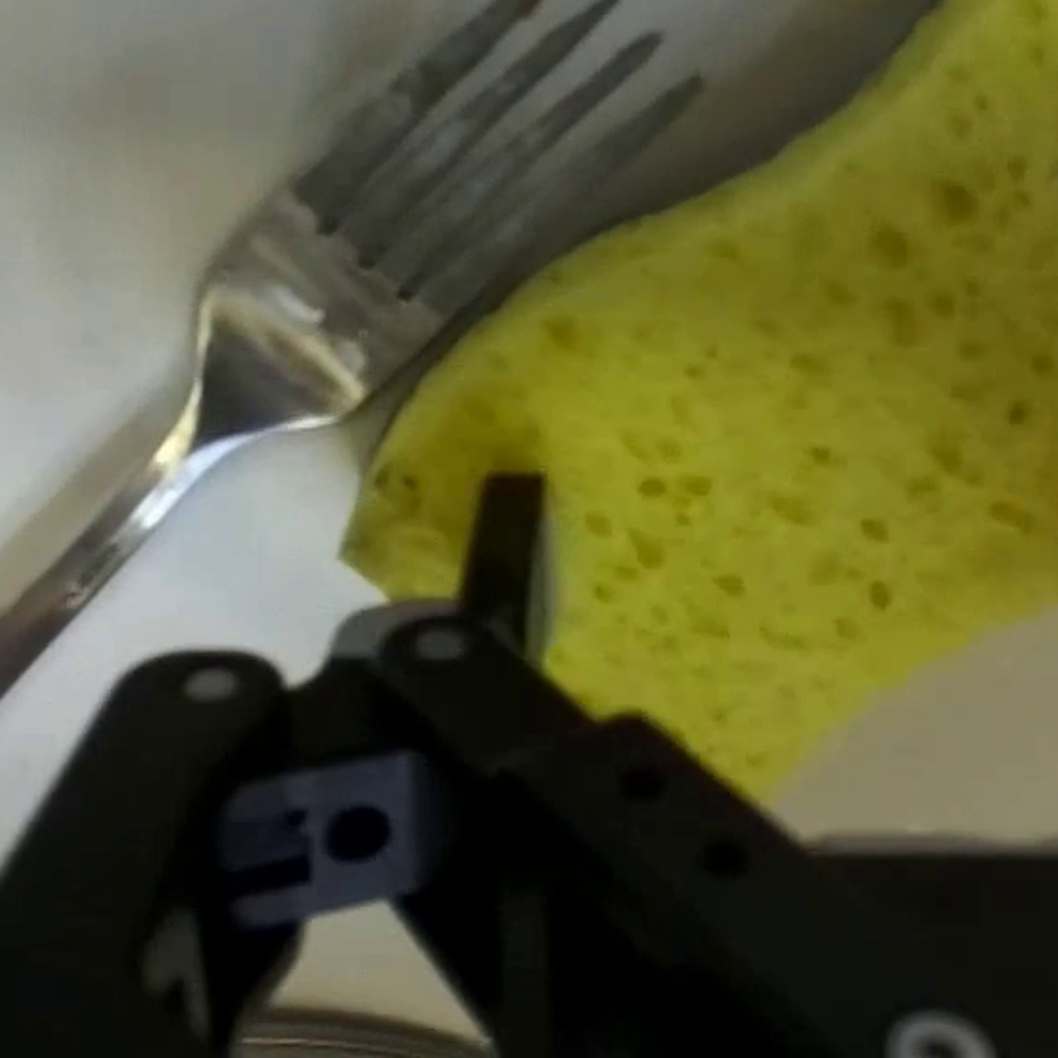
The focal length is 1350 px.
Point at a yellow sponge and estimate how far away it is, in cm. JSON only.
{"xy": [878, 340], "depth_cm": 15.6}
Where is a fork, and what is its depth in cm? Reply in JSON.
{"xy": [260, 360], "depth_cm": 17.2}
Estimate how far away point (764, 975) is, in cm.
7.3
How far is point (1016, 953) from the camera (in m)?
0.086
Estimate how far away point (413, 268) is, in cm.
16.8
